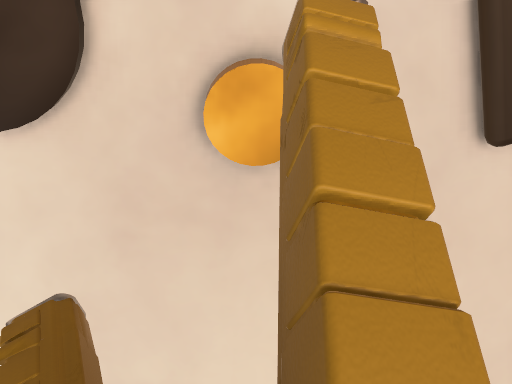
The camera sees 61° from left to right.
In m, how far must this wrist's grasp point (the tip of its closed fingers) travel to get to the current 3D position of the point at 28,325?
0.070

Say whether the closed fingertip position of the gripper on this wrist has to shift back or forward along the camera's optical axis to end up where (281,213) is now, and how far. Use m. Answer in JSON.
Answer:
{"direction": "back", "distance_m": 0.061}

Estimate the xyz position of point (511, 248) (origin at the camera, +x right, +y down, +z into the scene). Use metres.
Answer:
(0.172, 0.038, 0.295)

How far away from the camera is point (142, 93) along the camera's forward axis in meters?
0.232

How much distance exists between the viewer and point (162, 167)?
9.95 inches

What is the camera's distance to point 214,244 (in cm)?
28.1

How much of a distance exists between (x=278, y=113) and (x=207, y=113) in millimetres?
37

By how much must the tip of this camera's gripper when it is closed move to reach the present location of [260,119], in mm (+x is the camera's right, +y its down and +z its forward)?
(3, -58, 89)

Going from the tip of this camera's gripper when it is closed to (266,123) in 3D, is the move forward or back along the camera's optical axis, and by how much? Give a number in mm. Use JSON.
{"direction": "forward", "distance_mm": 91}

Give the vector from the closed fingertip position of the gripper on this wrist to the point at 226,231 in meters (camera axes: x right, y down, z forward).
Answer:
(-0.018, 0.005, 0.136)

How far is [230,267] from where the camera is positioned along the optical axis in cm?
29.0

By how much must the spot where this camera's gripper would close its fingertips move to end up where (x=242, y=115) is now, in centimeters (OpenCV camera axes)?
(-0.6, -6.0, 8.8)

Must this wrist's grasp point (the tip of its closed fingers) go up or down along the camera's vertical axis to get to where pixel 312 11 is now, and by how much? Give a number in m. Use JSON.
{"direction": "up", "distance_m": 0.056}

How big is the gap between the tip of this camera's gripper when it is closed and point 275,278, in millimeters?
162

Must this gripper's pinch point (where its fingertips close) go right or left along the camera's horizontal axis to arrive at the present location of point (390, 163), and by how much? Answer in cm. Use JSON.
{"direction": "right", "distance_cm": 1.9}

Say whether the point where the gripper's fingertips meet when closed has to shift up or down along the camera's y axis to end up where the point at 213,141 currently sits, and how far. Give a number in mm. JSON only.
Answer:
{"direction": "up", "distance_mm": 47}

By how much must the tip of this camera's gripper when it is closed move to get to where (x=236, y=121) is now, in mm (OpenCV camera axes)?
(-10, -57, 89)

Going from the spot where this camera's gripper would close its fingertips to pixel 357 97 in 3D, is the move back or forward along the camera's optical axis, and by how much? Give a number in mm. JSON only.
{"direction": "back", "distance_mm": 70}

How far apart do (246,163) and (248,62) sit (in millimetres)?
54

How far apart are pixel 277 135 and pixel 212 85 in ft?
0.141
